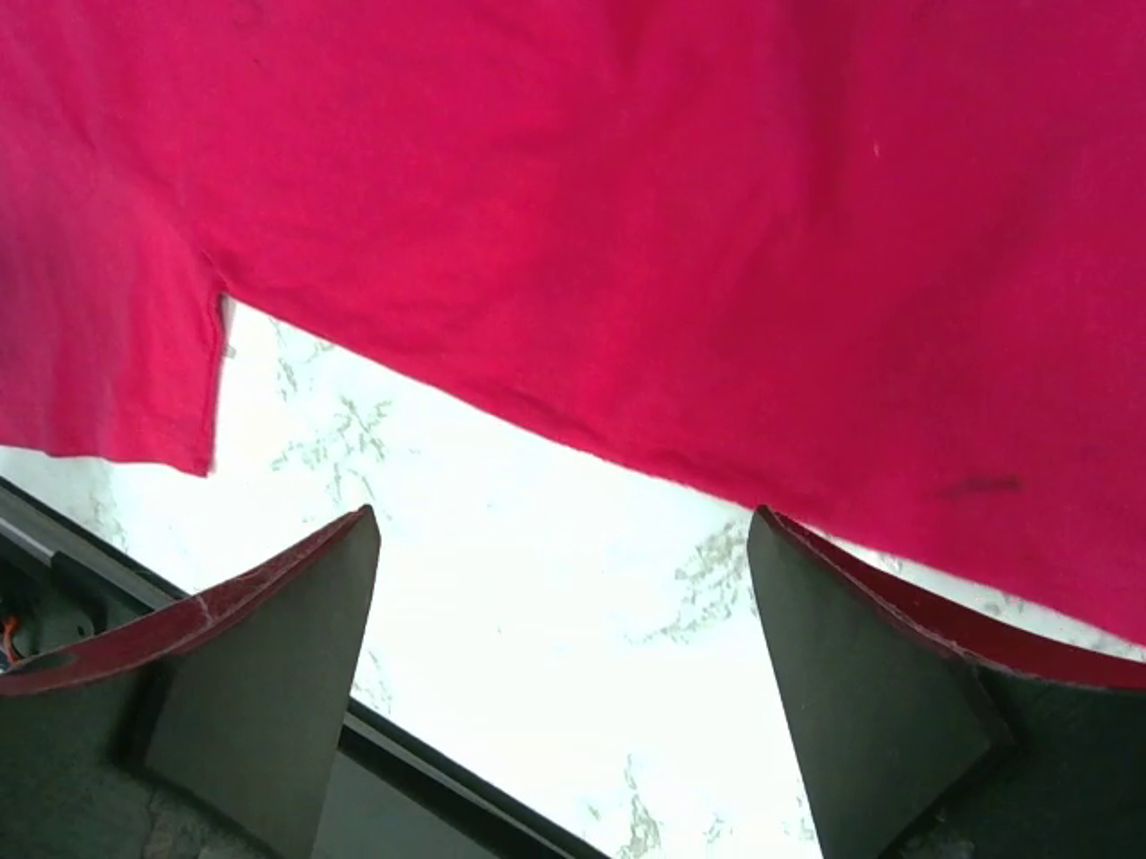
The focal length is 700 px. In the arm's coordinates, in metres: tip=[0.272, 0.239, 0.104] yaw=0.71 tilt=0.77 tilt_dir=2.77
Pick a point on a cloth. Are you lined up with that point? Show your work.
Cloth: pixel (794, 255)
Spot straight below the gripper: (677, 442)
Gap right in the picture ≈ 0.034 m
Gap up in the picture ≈ 0.059 m
Picture right, in the arm's axes = (cos(yaw), sin(yaw)) = (cos(0.71), sin(0.71)) = (0.758, 0.652)
Picture up, in the arm's axes = (-sin(yaw), cos(yaw)) = (-0.652, 0.758)
Move = gap right × picture right + gap up × picture up = 0.034 × (0.758, 0.652) + 0.059 × (-0.652, 0.758) = (-0.013, 0.067) m
New position = tip + move = (0.272, 0.239) + (-0.013, 0.067) = (0.259, 0.306) m
Length of the move = √((-0.013)² + 0.067²) = 0.068 m
Lined up (within 0.02 m)? 0.068 ≥ 0.02, so no
